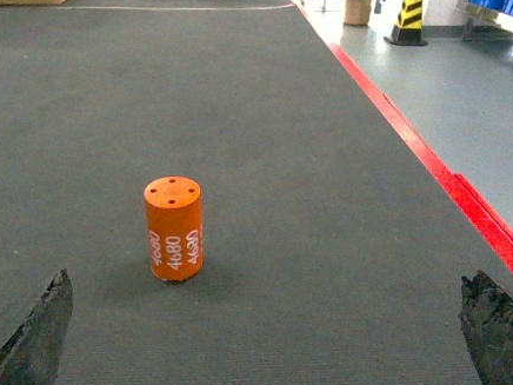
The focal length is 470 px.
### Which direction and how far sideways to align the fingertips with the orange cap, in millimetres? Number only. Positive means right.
-51

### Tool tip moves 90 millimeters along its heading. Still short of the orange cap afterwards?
Yes

